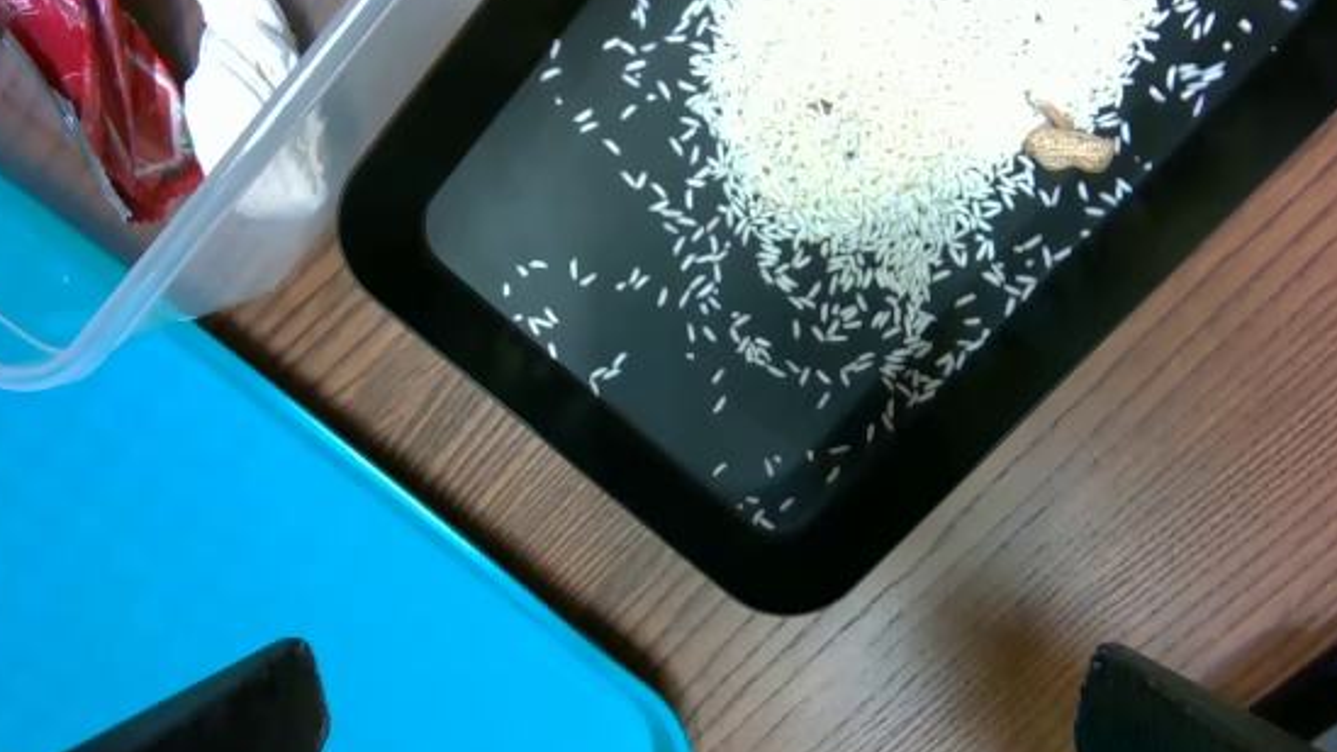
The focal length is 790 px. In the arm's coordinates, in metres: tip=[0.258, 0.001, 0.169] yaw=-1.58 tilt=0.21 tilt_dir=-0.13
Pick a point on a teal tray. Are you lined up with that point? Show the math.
Teal tray: pixel (164, 531)
Going straight down, the gripper lands at: (687, 384)
Error right in the image ~ -0.184 m
Error up in the image ~ -0.054 m
Image right, in the arm's axes = (cos(yaw), sin(yaw)) = (cos(-1.58), sin(-1.58)) = (-0.009, -1.000)
Image up, in the arm's axes = (-sin(yaw), cos(yaw)) = (1.000, -0.009)
Move = error right * image right + error up * image up = -0.184 * (-0.009, -1.000) + (-0.054) * (1.000, -0.009) = (-0.052, 0.184) m
Target = tip + move = (0.258, 0.001) + (-0.052, 0.184) = (0.206, 0.185) m
Length of the move = sqrt((-0.052)**2 + 0.184**2) = 0.191 m
Lined up (within 0.02 m)? 0.191 >= 0.02, so no
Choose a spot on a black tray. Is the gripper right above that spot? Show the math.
Black tray: pixel (490, 193)
Going straight down, the gripper lands at: (687, 384)
Error right in the image ~ -0.062 m
Error up in the image ~ 0.061 m
Image right, in the arm's axes = (cos(yaw), sin(yaw)) = (cos(-1.58), sin(-1.58)) = (-0.009, -1.000)
Image up, in the arm's axes = (-sin(yaw), cos(yaw)) = (1.000, -0.009)
Move = error right * image right + error up * image up = -0.062 * (-0.009, -1.000) + 0.061 * (1.000, -0.009) = (0.062, 0.061) m
Target = tip + move = (0.258, 0.001) + (0.062, 0.061) = (0.320, 0.062) m
Length of the move = sqrt(0.062**2 + 0.061**2) = 0.087 m
Lined up (within 0.02 m)? 0.087 >= 0.02, so no
